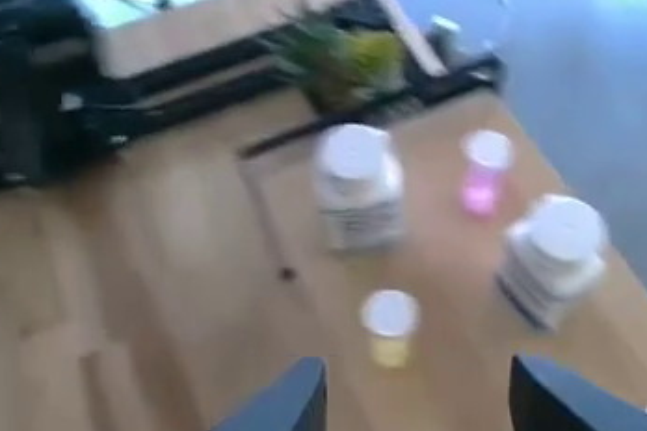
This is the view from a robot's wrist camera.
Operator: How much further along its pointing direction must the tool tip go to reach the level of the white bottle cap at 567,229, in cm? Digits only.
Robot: 20.5
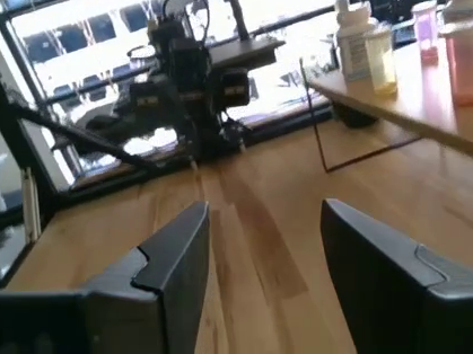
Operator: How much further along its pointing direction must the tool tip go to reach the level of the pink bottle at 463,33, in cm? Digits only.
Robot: 18.3
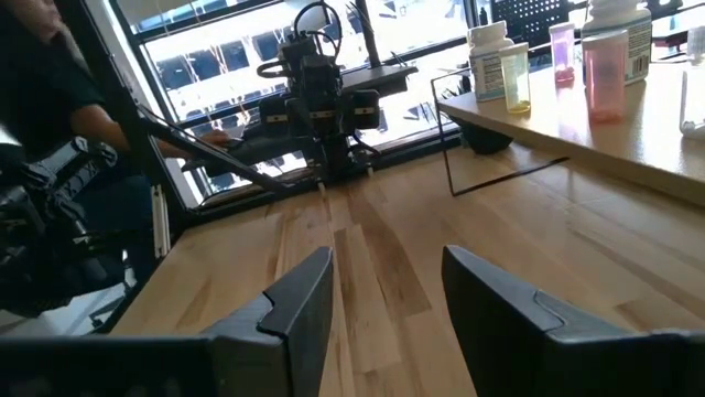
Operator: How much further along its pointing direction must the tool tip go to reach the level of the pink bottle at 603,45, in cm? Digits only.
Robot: 17.5
